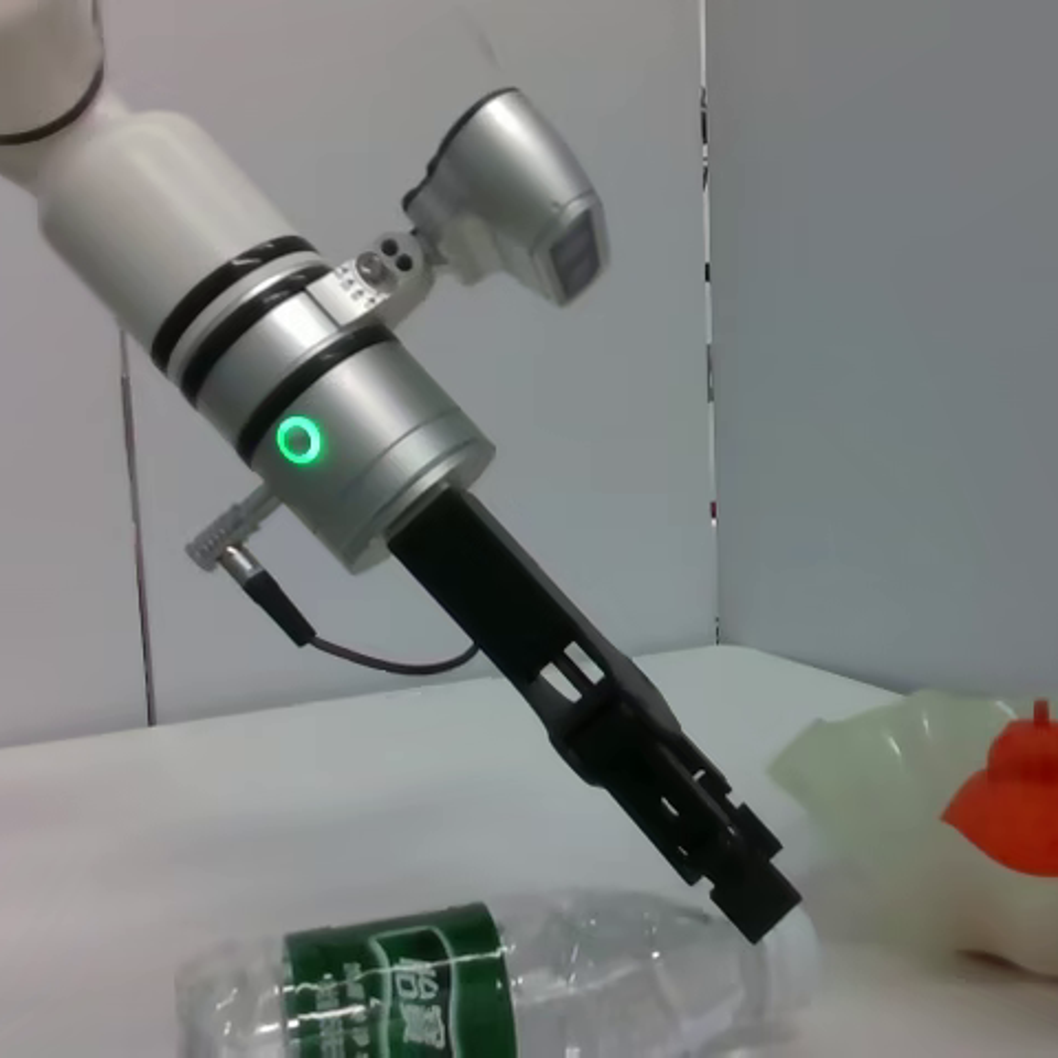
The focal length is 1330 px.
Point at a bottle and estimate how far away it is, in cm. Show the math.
Pixel: (571, 975)
Edge pixels: (179, 974), (816, 974)
Size in the image = 816 - 179 = 637 px
Actual size ~ 18.4 cm
Depth = focal length * actual size / size in the image = 1330 * 18.4 / 637 = 38.4 cm
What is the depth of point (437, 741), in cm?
75.5
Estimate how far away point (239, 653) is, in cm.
84.7
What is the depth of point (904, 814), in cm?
54.8
